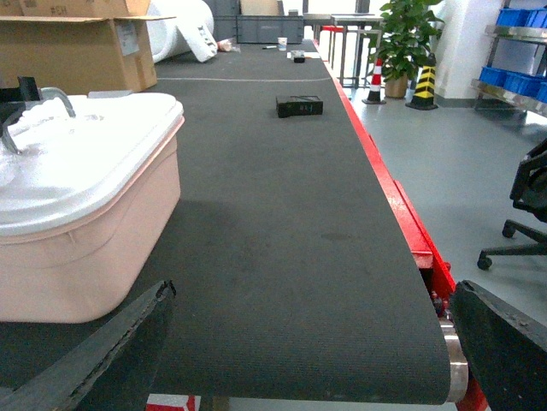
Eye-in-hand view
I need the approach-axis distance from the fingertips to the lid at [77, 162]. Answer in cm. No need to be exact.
approx. 23 centimeters

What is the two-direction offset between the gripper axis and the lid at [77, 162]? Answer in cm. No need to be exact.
21 centimeters to the left; 5 centimeters down

